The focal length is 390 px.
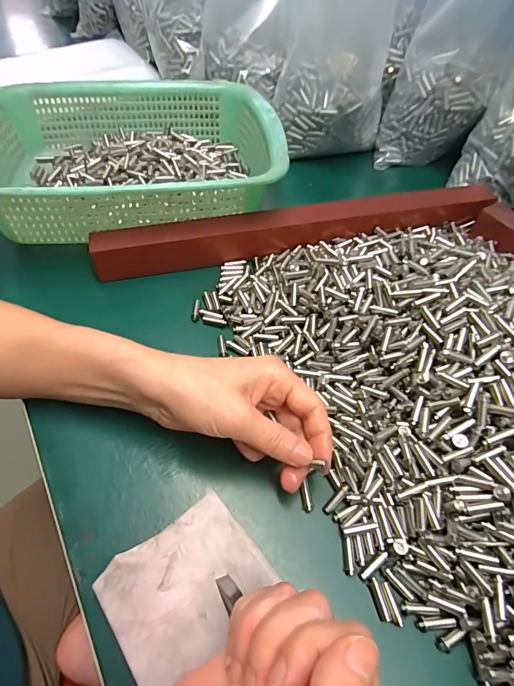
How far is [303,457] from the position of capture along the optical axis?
233mm

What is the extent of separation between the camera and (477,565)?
22.6 cm

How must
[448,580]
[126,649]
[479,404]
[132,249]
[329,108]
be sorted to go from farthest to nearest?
1. [329,108]
2. [132,249]
3. [479,404]
4. [448,580]
5. [126,649]

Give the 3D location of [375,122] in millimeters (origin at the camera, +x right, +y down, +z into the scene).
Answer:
(145, -271, 485)

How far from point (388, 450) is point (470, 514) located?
0.181ft

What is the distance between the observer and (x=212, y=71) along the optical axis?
1.552 ft

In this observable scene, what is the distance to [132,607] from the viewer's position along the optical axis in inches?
8.54

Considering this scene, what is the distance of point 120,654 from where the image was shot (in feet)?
0.672

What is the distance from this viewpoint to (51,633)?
389 millimetres

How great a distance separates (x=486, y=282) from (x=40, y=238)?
38.2 centimetres

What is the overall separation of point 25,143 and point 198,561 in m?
0.473

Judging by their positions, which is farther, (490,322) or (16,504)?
(16,504)

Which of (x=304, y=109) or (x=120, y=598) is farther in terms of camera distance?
(x=304, y=109)

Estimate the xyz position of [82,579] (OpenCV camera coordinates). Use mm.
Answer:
(-101, 136, 224)

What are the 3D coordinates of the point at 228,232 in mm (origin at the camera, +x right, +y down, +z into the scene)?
(-27, -100, 354)

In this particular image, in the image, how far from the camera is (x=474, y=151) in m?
0.432

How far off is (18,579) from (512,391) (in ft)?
1.622

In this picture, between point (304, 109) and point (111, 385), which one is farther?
point (304, 109)

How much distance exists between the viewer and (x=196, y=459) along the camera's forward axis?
29.6cm

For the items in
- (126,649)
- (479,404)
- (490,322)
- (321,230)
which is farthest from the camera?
(321,230)

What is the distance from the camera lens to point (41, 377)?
0.255 m

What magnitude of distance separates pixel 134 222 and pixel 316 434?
246 mm

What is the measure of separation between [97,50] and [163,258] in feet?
1.637
